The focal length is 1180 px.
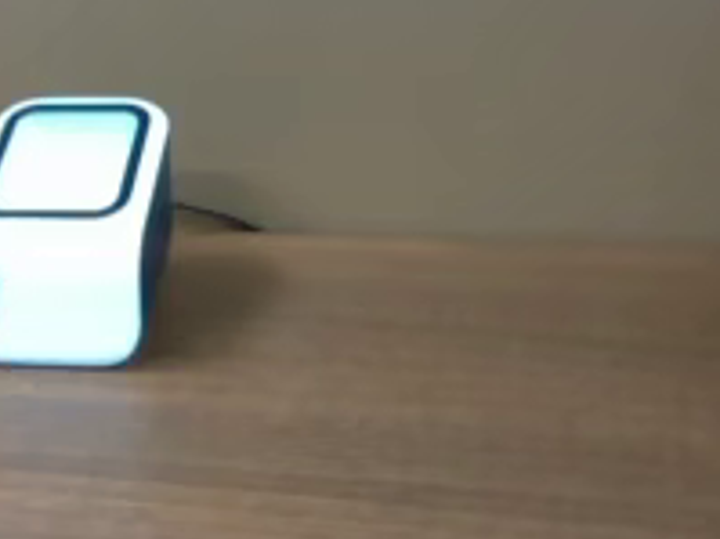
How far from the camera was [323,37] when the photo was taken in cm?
60.2

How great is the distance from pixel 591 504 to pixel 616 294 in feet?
0.55

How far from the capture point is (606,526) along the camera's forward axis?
41.9 cm

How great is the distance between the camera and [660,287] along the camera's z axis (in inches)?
22.92

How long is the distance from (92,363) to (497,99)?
0.25 metres

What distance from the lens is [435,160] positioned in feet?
2.05

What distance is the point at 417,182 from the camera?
2.070ft

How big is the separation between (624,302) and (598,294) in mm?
12

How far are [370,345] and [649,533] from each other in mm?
159

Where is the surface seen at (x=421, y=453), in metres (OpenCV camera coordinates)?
(0.022, 0.071, 0.458)

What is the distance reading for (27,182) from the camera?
524 mm

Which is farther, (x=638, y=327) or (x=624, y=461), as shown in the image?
(x=638, y=327)

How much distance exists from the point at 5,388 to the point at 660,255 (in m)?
0.33

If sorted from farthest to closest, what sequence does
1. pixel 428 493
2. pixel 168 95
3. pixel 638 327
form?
pixel 168 95, pixel 638 327, pixel 428 493

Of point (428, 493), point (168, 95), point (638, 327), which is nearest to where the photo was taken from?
point (428, 493)

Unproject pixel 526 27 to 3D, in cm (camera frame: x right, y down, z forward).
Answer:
(8.0, -12.0, 59.2)

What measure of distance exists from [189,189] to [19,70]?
0.11m

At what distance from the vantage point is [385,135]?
0.62m

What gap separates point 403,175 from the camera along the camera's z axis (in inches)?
24.79

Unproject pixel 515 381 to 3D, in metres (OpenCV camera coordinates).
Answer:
(0.064, 0.047, 0.506)

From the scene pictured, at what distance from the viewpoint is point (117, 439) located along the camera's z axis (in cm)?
46.3
